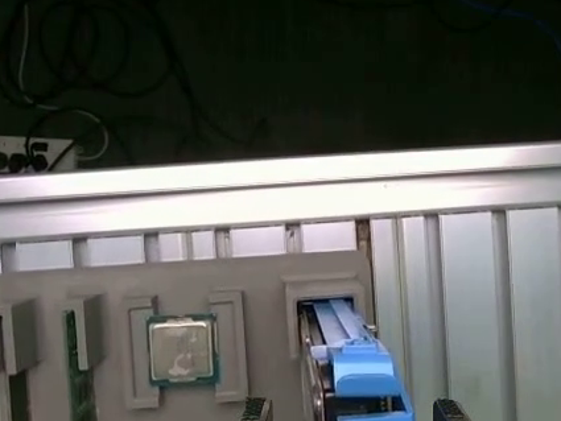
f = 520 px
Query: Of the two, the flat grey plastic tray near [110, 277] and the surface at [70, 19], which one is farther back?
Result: surface at [70, 19]
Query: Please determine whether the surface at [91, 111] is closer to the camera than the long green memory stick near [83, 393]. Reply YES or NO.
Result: NO
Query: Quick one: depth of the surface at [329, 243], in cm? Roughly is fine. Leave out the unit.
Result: 30
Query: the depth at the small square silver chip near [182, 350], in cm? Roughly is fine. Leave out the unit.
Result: 28
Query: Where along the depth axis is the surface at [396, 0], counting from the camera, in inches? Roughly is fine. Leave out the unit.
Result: 44
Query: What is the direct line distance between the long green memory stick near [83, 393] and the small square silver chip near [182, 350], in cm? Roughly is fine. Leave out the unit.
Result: 5
